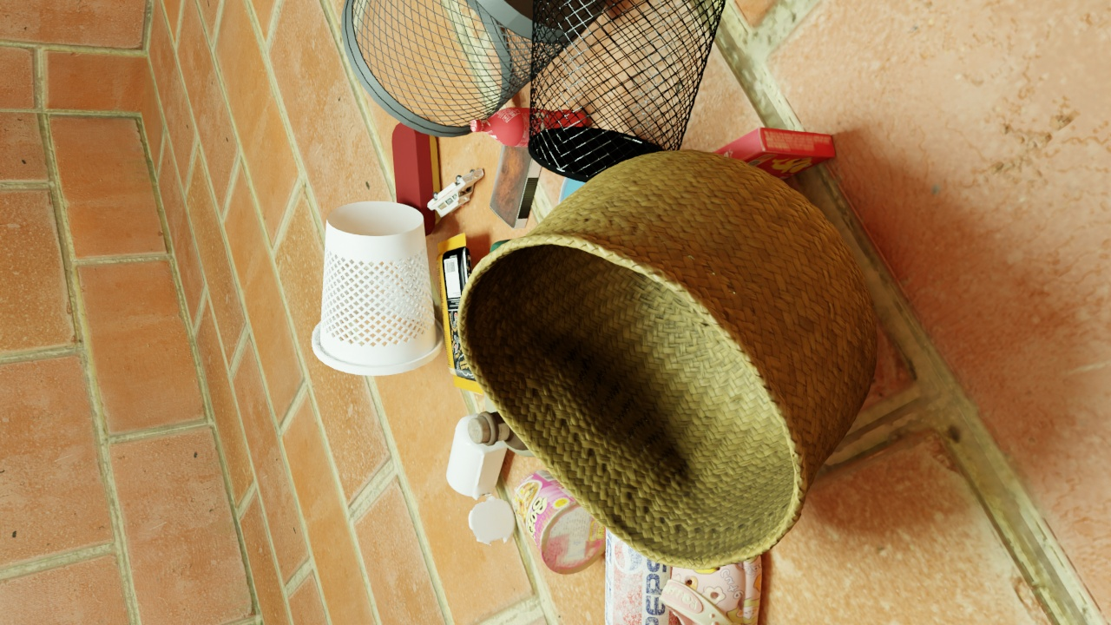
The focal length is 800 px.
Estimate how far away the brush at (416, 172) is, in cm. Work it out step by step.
Edge pixels: (418, 132), (427, 235)
Real size across the view ≈ 15.7 cm
Size in pixels = √((427 - 418)² + (235 - 132)²) = 103 px
Distance from the camera = focal length × real size / size in pixels = 800 × 15.7 / 103 = 121.9 cm
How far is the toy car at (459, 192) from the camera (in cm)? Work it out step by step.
Edge pixels: (431, 210), (483, 169)
Real size across the view ≈ 9.4 cm
Size in pixels = √((483 - 431)² + (210 - 169)²) = 66 px
Distance from the camera = focal length × real size / size in pixels = 800 × 9.4 / 66 = 113.9 cm
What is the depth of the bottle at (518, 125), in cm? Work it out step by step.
Edge pixels: (469, 124), (590, 124)
Real size across the view ≈ 13.2 cm
Size in pixels = 590 - 469 = 121 px
Distance from the camera = focal length × real size / size in pixels = 800 × 13.2 / 121 = 87.3 cm
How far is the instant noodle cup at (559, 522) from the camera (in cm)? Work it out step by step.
Edge pixels: (516, 487), (592, 563)
Real size across the view ≈ 13.0 cm
Size in pixels = √((592 - 516)² + (563 - 487)²) = 107 px
Distance from the camera = focal length × real size / size in pixels = 800 × 13.0 / 107 = 97.2 cm
